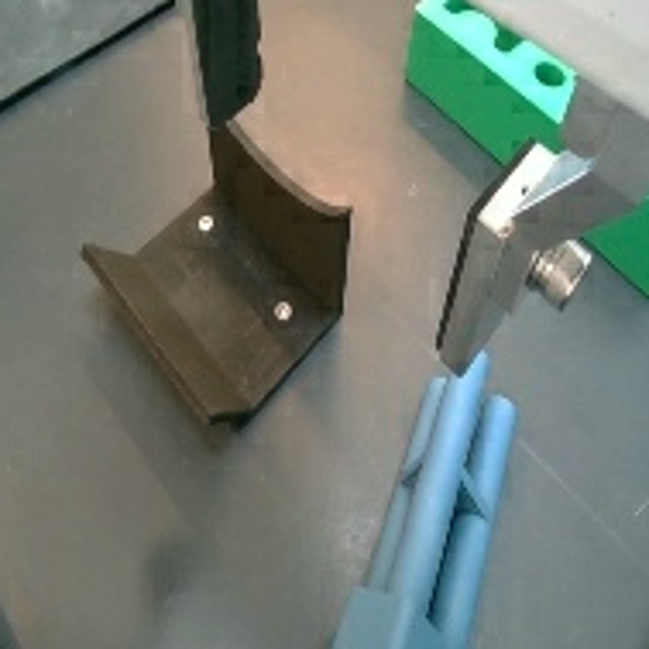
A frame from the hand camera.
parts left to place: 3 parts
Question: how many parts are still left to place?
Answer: there are 3 parts left to place.

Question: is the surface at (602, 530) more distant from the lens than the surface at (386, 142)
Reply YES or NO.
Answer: NO

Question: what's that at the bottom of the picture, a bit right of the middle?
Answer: a blue piece with parallel rods

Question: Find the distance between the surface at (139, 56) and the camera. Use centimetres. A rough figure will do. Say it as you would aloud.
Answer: forty-five centimetres

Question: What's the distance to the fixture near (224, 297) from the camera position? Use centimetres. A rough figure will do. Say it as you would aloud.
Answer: thirty-four centimetres

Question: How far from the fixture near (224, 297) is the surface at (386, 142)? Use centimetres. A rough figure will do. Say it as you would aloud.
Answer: sixteen centimetres

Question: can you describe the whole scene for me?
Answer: a dark, curved bracket-like piece sits over a grey surface, with a blue rodded part near the bottom and a green block with round cutouts at the upper right. a metal piece with a dark pad and a shiny knob sticks in from the right.

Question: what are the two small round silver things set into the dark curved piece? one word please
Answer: screws

